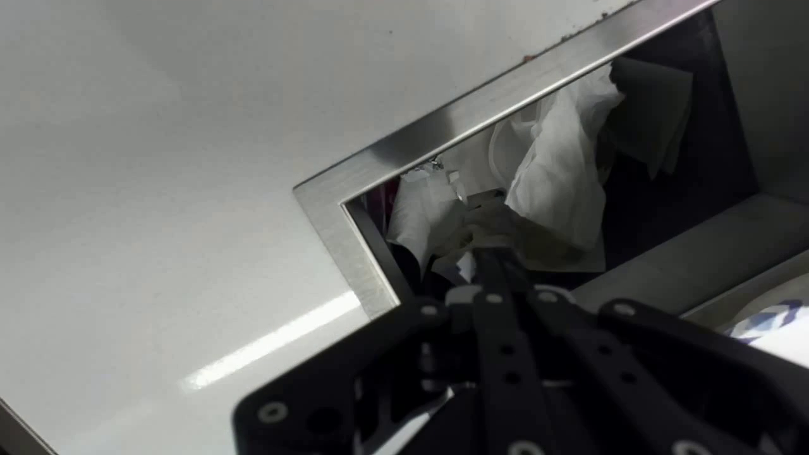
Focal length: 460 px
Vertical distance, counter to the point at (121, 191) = 0.0 inches
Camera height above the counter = 8.8 inches
